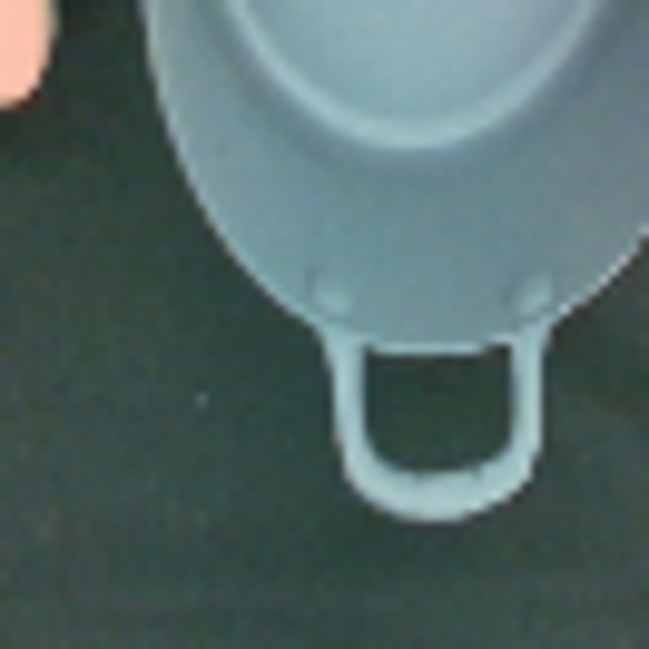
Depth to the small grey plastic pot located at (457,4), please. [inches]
Roughly 11.8 in.
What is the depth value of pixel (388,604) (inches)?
Roughly 14.4 in.
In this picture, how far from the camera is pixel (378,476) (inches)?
Roughly 10.1 in.
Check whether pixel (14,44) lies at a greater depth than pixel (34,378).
Nope.
